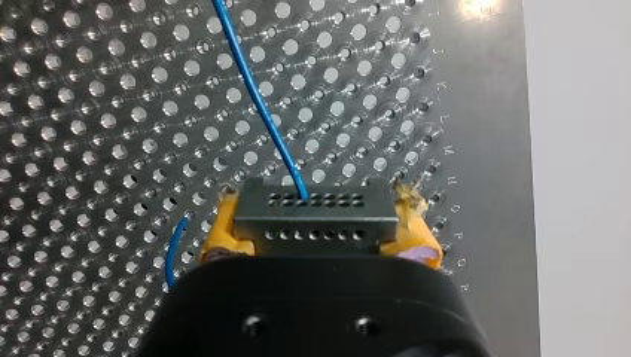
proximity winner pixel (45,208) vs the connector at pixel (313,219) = connector at pixel (313,219)
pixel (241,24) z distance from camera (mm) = 258
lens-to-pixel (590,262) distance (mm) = 315
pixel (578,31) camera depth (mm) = 264
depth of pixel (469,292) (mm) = 313
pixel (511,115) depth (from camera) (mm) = 271
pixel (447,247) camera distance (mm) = 302
